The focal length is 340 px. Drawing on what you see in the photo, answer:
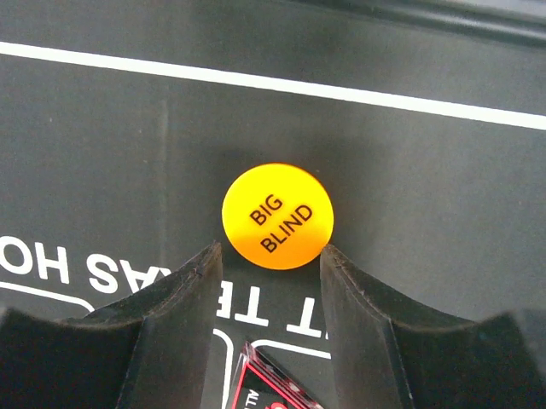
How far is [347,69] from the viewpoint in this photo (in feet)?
0.411

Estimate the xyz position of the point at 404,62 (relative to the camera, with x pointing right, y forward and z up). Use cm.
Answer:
(4.8, 12.2, 5.3)

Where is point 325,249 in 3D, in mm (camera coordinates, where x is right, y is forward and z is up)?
(22, 140, -17)

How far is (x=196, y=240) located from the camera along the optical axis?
0.160m

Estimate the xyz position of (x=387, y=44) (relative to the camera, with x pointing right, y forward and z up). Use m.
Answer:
(0.042, 0.121, 0.059)

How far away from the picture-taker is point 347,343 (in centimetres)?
9.7

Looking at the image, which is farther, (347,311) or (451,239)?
(451,239)

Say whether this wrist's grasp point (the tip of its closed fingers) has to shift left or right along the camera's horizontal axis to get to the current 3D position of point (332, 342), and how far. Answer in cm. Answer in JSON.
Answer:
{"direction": "right", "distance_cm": 2.3}

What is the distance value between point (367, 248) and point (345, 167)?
0.038 metres

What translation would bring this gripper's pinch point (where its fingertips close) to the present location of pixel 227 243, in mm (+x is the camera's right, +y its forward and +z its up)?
(-20, 8, 3)

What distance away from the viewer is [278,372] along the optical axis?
178mm

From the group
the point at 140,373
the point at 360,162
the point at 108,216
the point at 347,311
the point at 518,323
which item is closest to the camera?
the point at 518,323

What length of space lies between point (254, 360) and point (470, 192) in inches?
5.17

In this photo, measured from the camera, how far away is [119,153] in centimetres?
15.1

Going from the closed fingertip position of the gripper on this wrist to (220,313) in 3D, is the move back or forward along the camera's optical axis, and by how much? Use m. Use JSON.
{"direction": "forward", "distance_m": 0.023}

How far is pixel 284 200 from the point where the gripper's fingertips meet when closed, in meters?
0.027

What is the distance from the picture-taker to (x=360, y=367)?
0.084 metres

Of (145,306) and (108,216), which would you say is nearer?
(145,306)

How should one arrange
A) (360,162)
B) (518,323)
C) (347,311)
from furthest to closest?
1. (360,162)
2. (347,311)
3. (518,323)

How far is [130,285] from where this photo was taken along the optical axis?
17.5cm

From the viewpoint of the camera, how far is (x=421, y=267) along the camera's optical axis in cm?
14.7

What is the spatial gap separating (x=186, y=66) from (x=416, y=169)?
10.2 cm

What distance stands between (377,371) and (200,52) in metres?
0.125

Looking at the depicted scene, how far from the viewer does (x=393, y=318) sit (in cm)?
7.0

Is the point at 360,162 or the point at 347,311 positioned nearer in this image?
the point at 347,311

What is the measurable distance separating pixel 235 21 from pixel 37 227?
143 mm

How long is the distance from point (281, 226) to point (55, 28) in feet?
0.409
